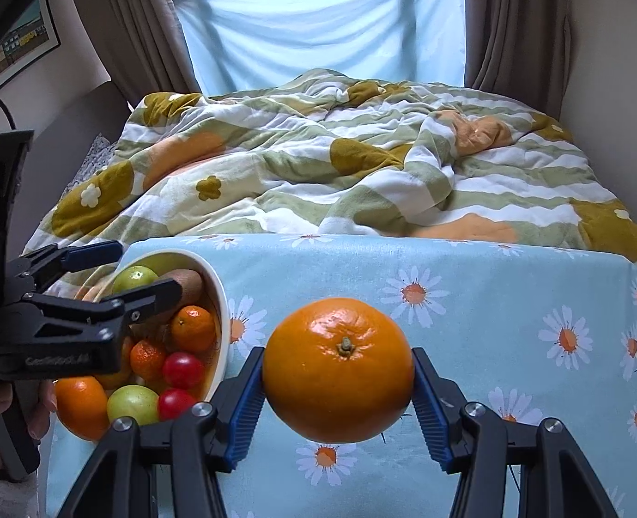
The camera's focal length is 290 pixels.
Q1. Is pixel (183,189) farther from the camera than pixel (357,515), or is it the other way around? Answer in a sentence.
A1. I think pixel (183,189).

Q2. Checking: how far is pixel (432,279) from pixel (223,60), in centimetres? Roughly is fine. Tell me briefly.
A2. Straight line: 151 centimeters.

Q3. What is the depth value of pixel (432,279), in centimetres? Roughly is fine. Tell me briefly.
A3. 22 centimeters from the camera.

